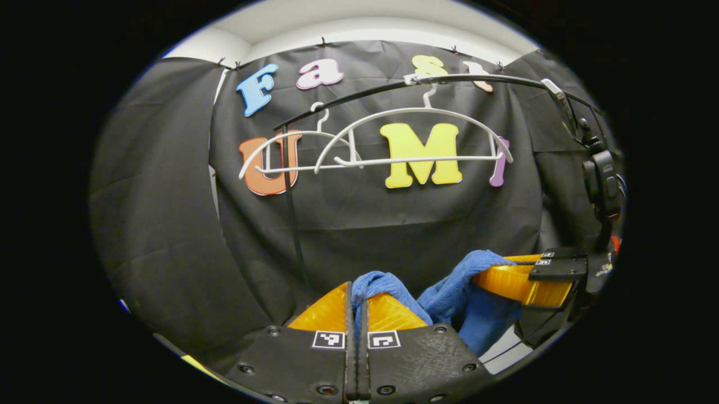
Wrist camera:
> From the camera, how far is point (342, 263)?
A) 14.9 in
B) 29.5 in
B
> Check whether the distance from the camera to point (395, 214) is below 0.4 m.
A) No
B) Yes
A
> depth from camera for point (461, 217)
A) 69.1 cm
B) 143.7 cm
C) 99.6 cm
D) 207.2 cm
A
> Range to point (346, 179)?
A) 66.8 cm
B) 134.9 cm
A
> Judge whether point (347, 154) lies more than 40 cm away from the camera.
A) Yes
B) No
A
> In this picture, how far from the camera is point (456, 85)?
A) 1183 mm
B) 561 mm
B
